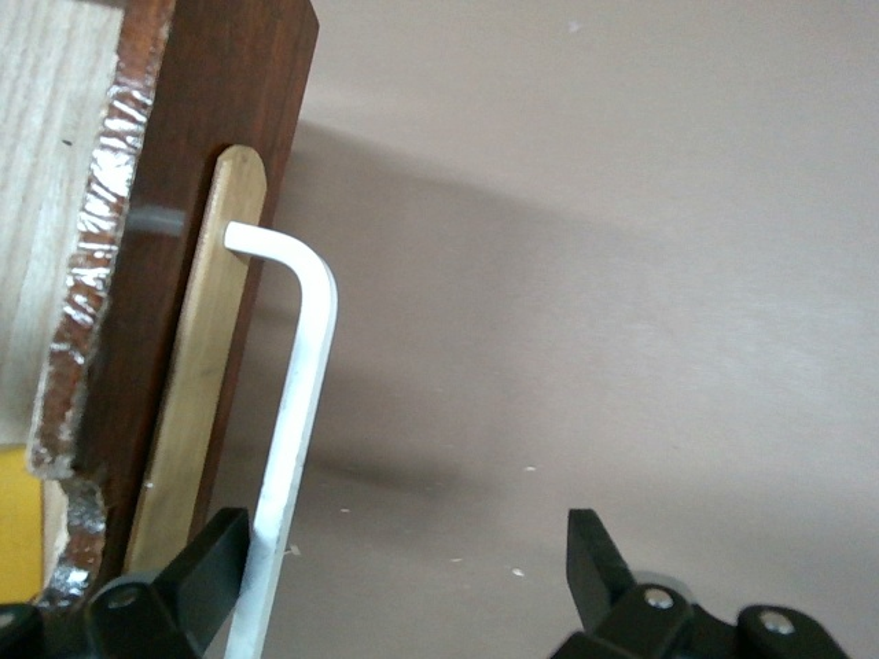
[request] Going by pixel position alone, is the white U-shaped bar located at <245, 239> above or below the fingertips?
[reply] The white U-shaped bar located at <245, 239> appears above the fingertips in the picture.
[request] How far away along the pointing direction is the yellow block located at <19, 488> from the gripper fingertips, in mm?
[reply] 13 millimeters from the fingertips.
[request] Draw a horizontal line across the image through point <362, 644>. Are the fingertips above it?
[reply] Yes.
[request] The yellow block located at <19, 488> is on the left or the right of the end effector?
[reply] Pretty sure it's left.
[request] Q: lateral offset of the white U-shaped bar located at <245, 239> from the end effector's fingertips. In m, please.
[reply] Close to 0.043 meters to the left.
